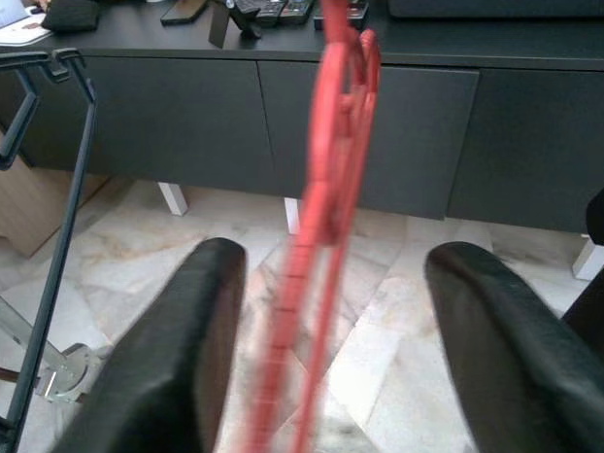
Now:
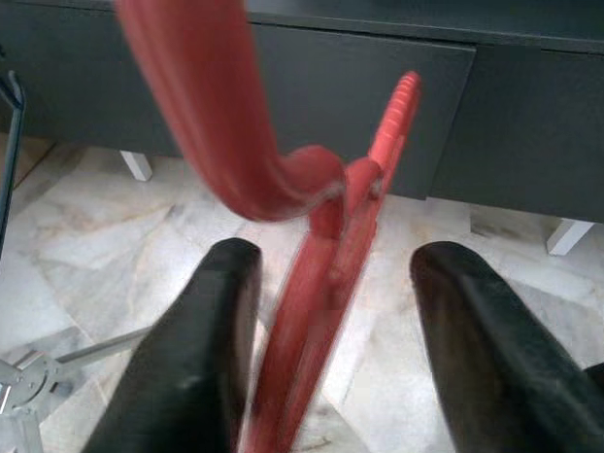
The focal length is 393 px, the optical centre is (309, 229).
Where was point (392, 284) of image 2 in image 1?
[416, 307]
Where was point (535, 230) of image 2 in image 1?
[559, 256]
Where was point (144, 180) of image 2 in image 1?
[179, 214]
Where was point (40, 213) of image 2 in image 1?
[85, 244]
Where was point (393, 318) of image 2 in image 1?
[418, 340]
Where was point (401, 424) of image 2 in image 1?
[428, 445]
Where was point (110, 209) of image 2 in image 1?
[148, 240]
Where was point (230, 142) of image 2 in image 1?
moved
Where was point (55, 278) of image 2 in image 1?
[95, 301]
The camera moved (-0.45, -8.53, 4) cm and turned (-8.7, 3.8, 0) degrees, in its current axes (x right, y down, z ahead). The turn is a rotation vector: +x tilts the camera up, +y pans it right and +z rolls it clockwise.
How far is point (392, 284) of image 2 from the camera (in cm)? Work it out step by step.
In image 1: (416, 307)
Lens distortion: small
With the camera's turn undone = (416, 307) rotated by (8.7, -3.8, 0) degrees = (387, 246)
Disparity in y = 246 - 284 = -38 px
Pixels from centre = 246 - 229 = 17 px
Depth = (focal length * move down - pixels from centre * move ahead) / disparity = (393 * (-8.53) - 17 * 4) / (-38) = (-3352.29 - 68) / (-38) = -3420.29 / (-38) = 90.0 cm
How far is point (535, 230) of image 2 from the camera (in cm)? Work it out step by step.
In image 1: (559, 256)
Lens distortion: small
With the camera's turn undone = (559, 256) rotated by (8.7, -3.8, 0) degrees = (524, 196)
Disparity in y = 196 - 230 = -34 px
Pixels from centre = 196 - 229 = -33 px
Depth = (focal length * move down - pixels from centre * move ahead) / disparity = (393 * (-8.53) - (-33) * 4) / (-34) = (-3352.29 - (-132)) / (-34) = -3220.29 / (-34) = 94.7 cm
